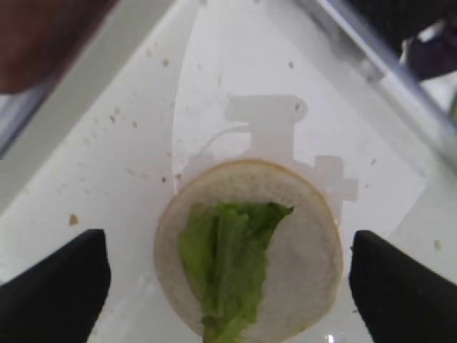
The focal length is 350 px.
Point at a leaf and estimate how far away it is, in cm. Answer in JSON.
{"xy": [227, 266], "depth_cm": 15.4}
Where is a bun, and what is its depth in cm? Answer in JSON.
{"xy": [307, 250], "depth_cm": 17.3}
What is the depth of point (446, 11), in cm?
14.4
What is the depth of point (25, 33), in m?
0.14
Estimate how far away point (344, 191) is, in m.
0.18
